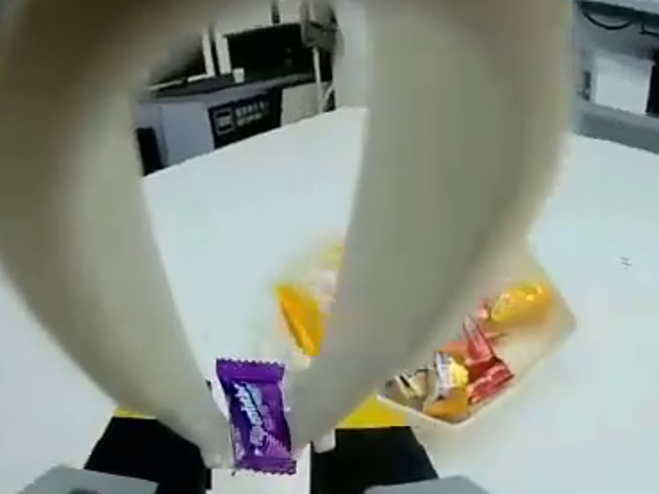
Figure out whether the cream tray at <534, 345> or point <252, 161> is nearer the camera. The cream tray at <534, 345> is the nearer one.
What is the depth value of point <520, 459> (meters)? 0.168 meters.
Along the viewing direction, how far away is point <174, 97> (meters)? Depth: 1.986 meters.
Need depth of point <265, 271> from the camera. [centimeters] Roughly 34.4 centimeters.
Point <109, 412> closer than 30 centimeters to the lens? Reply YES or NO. YES
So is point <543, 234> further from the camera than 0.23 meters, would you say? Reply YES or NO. YES
